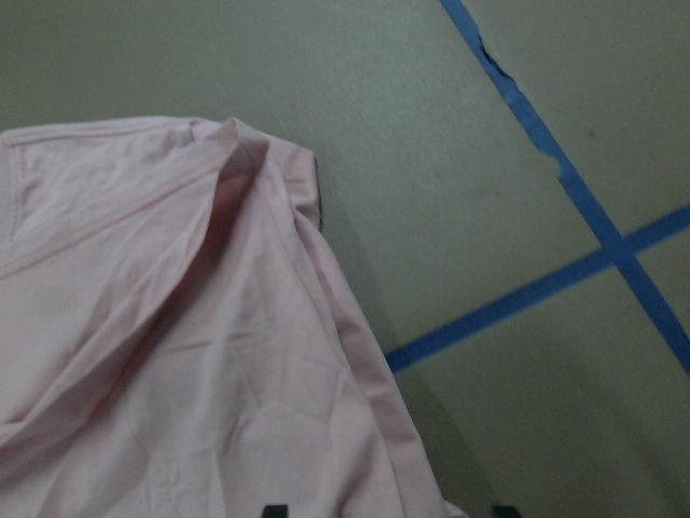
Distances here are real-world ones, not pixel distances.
direct distance point [524, 76]–point [348, 445]	20.6 cm.
estimated depth of point [524, 76]	26.3 cm.
depth at point [607, 213]	23.8 cm.
farther of point [556, 426] and point [96, 323]	Point [96, 323].
depth at point [348, 445]	22.3 cm.
which nearer point [417, 344] or point [180, 46]	Point [417, 344].
spatial distance point [417, 344] to point [607, 213]	11.0 cm.
point-to-point distance point [180, 46]–point [96, 323]	17.5 cm.
